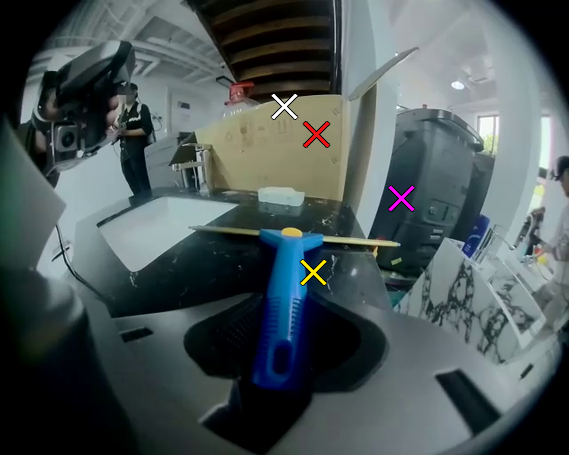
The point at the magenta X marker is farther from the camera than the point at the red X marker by twenty-eight centimetres.
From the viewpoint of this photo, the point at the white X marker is twenty-eight centimetres away.
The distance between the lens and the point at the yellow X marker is fifteen centimetres.
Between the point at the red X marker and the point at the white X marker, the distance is twelve centimetres.
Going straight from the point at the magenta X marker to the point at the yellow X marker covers seventy-seven centimetres.
